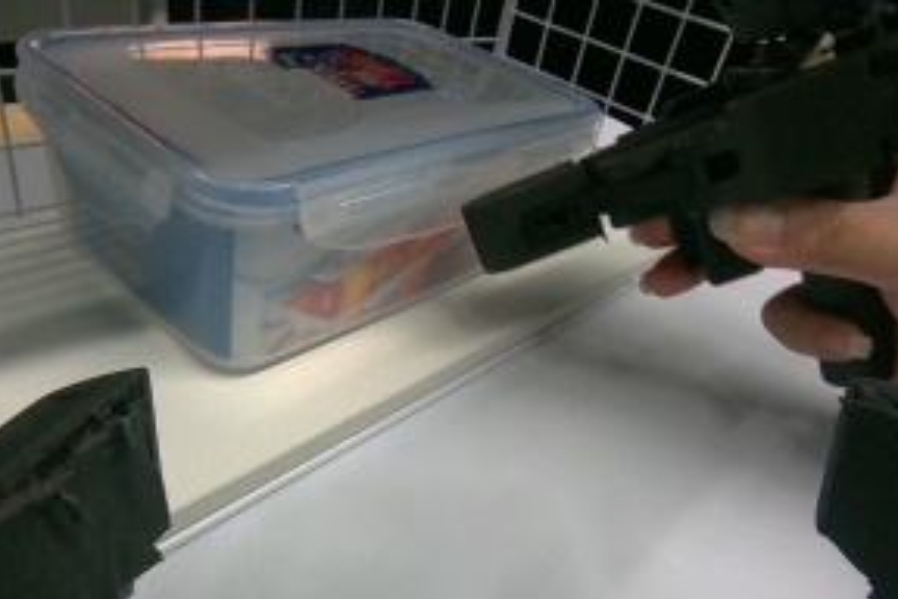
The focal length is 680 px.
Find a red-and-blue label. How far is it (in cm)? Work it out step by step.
Position in the image: (350, 67)
Opposite edges: (272, 49), (416, 90)
Apparent span = √((416 - 272)² + (90 - 49)²) = 150 px
Physical span ≈ 5.5 cm
Depth = focal length · physical span / apparent span = 680 · 5.5 / 150 = 24.9 cm
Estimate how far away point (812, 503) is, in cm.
24.2
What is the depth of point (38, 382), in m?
0.195
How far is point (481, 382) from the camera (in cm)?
26.0
